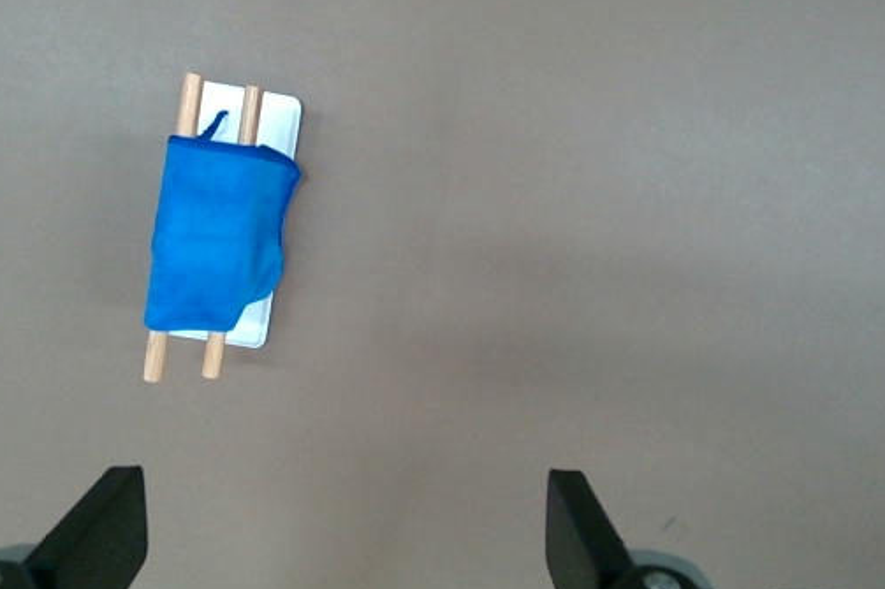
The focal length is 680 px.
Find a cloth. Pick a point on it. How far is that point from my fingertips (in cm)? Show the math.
Where the fingertips would meet: at (346, 511), depth ≈ 16.4 cm
Cloth: at (226, 192), depth ≈ 52.7 cm
Forward = object depth - fingertip depth = 52.7 - 16.4 = 36.3 cm
Right of the fingertips ≈ -11.6 cm
Down from the fingertips ≈ -11.0 cm
Distance = √(forward² + right² + down²) = √(36.3² + (-11.6)² + (-11.0)²) = 39.7 cm
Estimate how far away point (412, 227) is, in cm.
66.2
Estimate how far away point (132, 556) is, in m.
0.144
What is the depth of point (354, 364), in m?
0.677
